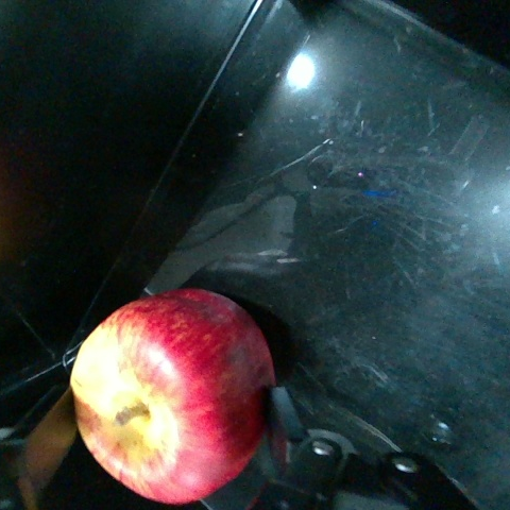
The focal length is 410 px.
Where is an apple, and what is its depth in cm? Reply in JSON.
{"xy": [171, 387], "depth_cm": 13.0}
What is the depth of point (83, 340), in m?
0.223
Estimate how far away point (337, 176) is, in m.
0.153
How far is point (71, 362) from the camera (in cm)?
22.7
